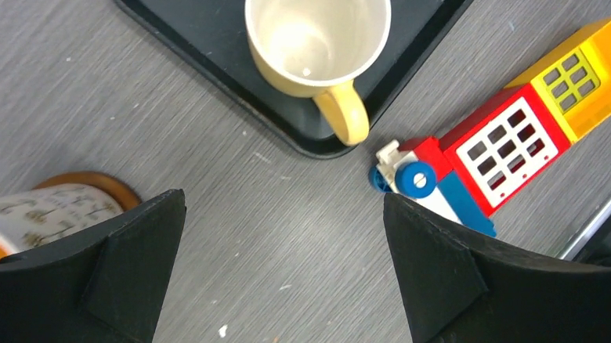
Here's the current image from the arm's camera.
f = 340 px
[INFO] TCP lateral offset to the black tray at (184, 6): Left: 0.08 meters.
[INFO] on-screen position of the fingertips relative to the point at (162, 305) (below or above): Above.
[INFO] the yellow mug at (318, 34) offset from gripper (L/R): Right: 0.03 meters.
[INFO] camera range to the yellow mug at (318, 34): 0.28 meters.
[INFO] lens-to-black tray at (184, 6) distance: 0.28 meters.
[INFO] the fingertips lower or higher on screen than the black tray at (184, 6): Lower.
